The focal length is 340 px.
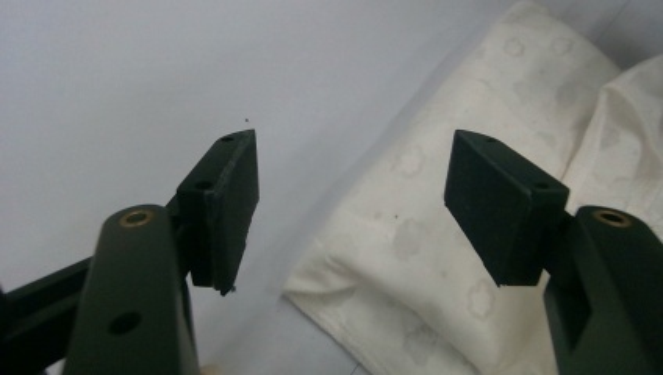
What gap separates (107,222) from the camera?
0.07m

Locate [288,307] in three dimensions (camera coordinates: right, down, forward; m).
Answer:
(-0.018, 0.051, 0.145)

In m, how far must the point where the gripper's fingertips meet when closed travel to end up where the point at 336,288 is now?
0.07

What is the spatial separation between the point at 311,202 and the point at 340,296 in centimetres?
4.6

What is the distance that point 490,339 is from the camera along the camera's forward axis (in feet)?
0.51

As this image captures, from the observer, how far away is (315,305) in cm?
14.7

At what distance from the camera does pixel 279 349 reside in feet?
0.45

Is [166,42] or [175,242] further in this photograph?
[166,42]

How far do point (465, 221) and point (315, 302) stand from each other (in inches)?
3.04

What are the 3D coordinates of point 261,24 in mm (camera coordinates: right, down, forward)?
(-43, -100, 207)

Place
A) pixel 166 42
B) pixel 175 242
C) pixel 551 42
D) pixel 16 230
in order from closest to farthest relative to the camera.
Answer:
pixel 175 242, pixel 16 230, pixel 166 42, pixel 551 42

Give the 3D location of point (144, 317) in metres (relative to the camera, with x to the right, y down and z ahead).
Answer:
(-0.029, 0.020, 0.053)

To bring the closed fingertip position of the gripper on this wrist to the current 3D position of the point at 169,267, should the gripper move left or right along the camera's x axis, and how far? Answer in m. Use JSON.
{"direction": "left", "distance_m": 0.035}

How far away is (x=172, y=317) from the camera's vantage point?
0.05m

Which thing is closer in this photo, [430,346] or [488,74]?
[430,346]

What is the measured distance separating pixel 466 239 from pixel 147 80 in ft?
0.60

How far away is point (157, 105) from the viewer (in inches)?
6.77

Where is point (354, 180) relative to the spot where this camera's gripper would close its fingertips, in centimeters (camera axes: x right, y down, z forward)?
(0.7, 0.1, 6.9)

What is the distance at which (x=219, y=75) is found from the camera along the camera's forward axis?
186 mm

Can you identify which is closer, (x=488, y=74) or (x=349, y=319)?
(x=349, y=319)

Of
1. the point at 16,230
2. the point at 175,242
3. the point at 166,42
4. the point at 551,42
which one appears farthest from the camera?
the point at 551,42

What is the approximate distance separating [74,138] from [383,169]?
5.79 inches

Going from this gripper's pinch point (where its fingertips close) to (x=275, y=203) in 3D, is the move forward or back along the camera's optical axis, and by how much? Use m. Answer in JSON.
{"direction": "forward", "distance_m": 0.055}

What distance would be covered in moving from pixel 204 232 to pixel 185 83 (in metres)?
0.13

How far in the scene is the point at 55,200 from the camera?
14.4 cm

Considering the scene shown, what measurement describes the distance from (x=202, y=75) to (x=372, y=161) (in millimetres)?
104

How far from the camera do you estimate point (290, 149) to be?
0.578 feet
